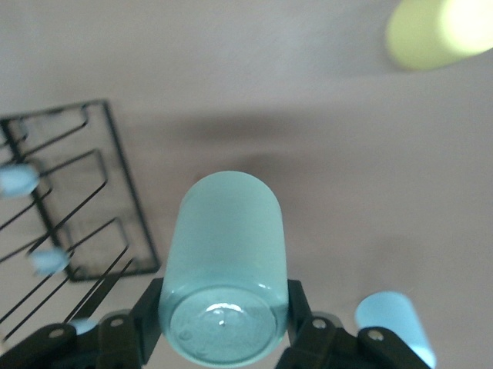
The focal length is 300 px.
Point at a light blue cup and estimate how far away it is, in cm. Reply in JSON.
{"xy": [223, 304], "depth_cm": 12.7}
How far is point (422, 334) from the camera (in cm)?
34.4
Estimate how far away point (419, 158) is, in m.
0.335
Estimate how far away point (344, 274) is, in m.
0.391
